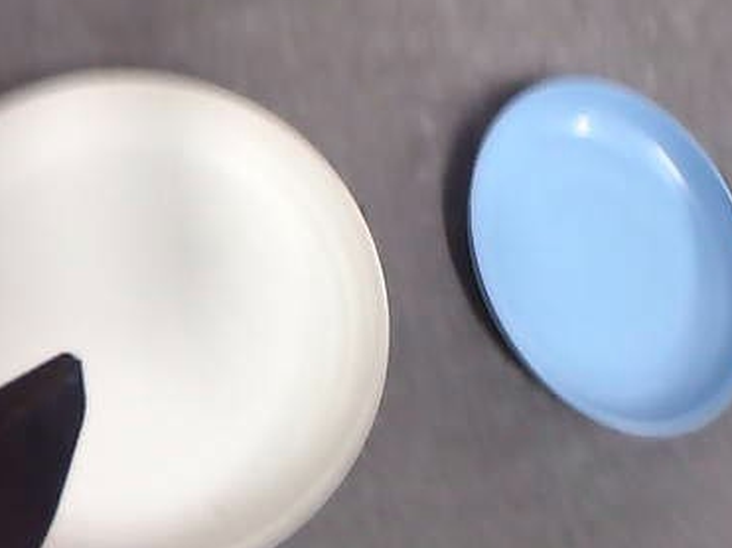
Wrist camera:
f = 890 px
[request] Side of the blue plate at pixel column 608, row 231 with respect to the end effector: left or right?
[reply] Right.
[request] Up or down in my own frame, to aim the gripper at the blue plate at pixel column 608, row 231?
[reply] Down.
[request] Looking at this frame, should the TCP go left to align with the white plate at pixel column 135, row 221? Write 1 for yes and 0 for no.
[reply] 1
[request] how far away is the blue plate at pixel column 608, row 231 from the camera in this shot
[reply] About 51.0 cm.
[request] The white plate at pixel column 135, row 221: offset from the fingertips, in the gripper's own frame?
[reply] 12.4 cm left; 9.0 cm down; 24.7 cm forward.
